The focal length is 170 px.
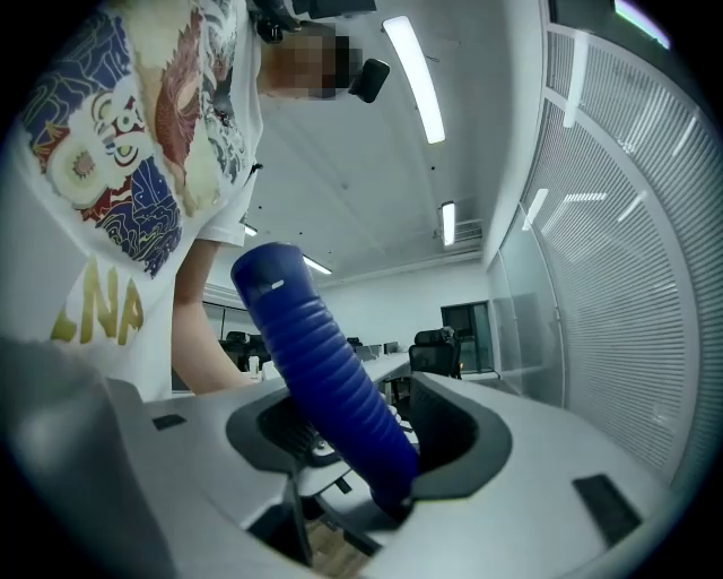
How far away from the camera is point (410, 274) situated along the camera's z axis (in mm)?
4759

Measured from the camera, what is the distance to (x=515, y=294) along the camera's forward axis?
6.574 ft

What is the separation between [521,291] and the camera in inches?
71.40

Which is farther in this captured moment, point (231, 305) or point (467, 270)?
point (467, 270)

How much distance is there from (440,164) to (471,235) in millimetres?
1955

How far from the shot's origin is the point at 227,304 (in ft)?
10.836

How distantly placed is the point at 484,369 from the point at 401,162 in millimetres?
4875

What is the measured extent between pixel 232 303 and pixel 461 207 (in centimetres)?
563.5

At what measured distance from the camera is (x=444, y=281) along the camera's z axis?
433.6 centimetres

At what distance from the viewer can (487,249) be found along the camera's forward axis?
2.756 metres

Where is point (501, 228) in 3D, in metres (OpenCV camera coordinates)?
(1.934, -0.839, 1.974)

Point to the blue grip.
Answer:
(321, 363)

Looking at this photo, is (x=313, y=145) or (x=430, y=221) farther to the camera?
(x=430, y=221)

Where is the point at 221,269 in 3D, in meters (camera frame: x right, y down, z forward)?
(-3.302, -0.411, 3.193)

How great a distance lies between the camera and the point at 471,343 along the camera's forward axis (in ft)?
12.597

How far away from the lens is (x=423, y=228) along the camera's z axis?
12.180ft

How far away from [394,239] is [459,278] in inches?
80.26

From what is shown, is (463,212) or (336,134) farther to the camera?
(463,212)
